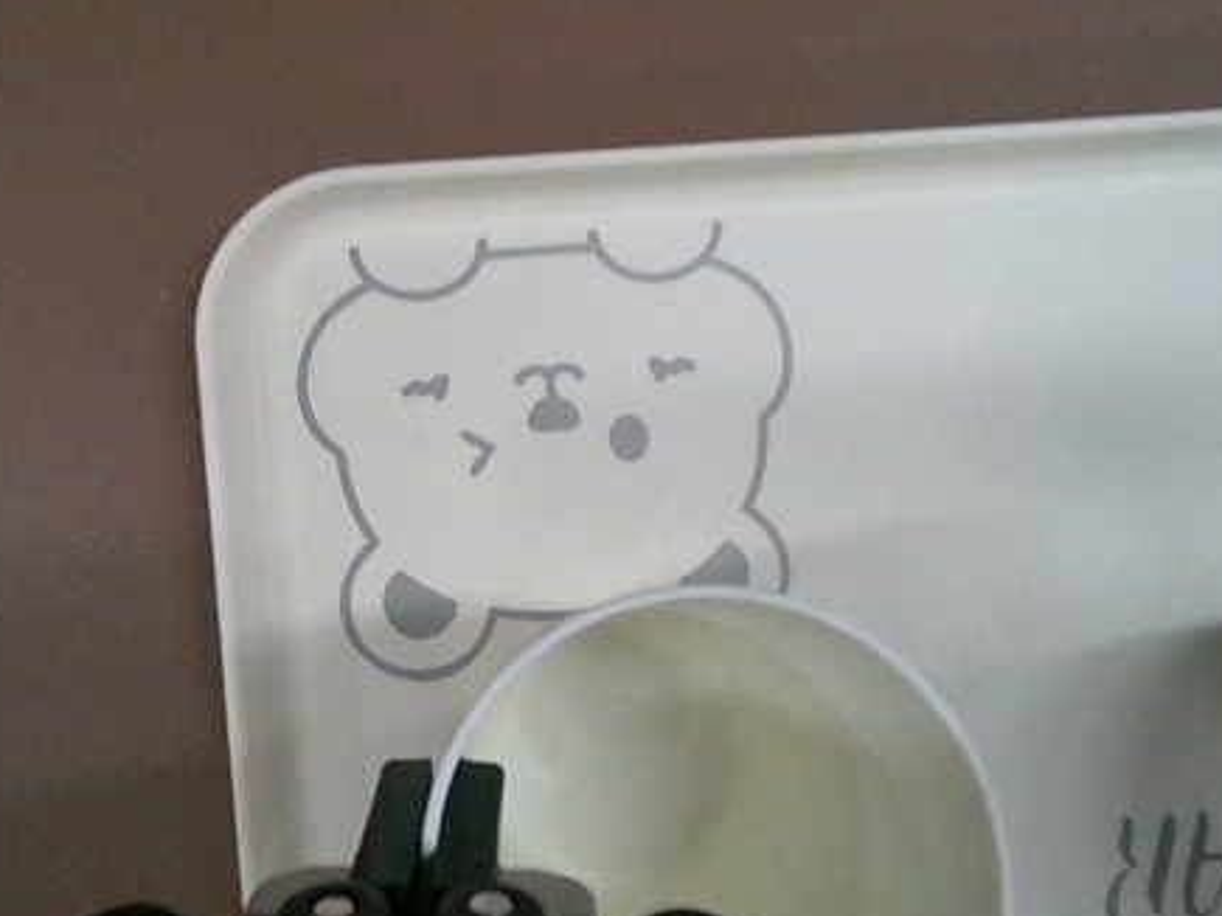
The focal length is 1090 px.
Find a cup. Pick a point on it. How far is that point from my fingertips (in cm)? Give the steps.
Where the fingertips would meet: at (437, 865), depth ≈ 16.4 cm
Cup: at (737, 810), depth ≈ 21.5 cm
Forward = object depth − fingertip depth = 21.5 − 16.4 = 5.1 cm
Right of the fingertips ≈ 5.6 cm
Down from the fingertips ≈ 0.8 cm
Total distance = √(forward² + right² + down²) = √(5.1² + 5.6² + 0.8²) = 7.6 cm
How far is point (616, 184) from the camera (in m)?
0.229
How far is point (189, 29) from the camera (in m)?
0.228
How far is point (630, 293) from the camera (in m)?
0.229
